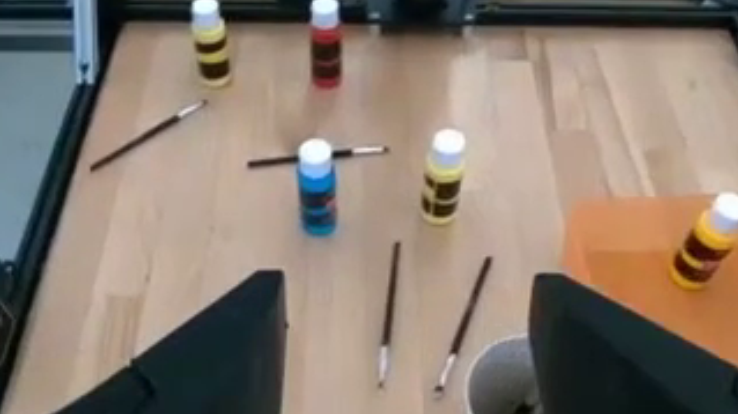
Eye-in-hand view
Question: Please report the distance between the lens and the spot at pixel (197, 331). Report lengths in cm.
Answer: Estimated at 8.4 centimetres.

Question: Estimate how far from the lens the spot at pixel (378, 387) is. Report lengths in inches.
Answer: Around 23.8 inches.

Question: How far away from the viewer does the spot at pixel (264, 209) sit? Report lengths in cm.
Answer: Somewhere near 70.8 centimetres.

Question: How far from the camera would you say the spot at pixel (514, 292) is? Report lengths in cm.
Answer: It's 66.2 centimetres away.

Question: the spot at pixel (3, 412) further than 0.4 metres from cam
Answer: yes

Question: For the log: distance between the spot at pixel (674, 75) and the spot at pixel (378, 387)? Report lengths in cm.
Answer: Best guess: 49.7 centimetres.

